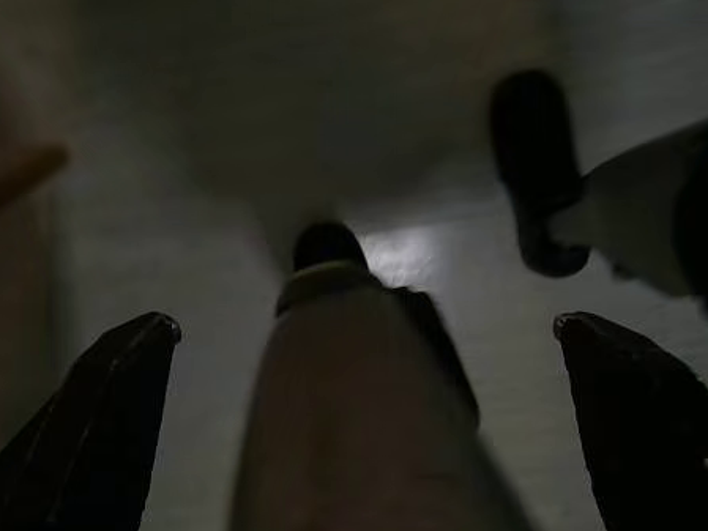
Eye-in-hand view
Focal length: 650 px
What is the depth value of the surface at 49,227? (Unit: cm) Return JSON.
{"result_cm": 58}
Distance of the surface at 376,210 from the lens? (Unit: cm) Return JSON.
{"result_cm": 60}
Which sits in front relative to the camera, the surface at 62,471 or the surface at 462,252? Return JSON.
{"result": "surface at 62,471"}
